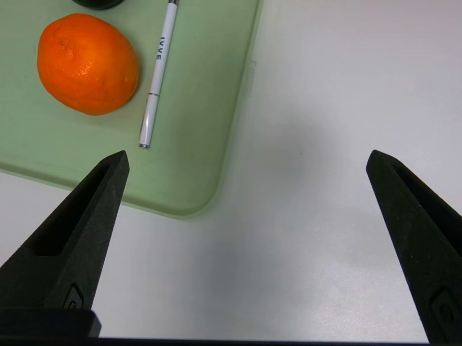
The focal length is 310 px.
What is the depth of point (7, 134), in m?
0.311
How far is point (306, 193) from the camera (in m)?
0.246
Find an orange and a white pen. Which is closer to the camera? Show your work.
Orange: at (87, 59), depth ≈ 21.8 cm
White pen: at (151, 122), depth ≈ 27.3 cm
Compare the depths: 21.8 < 27.3
Closer to the camera: orange
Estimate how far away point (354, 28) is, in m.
0.248
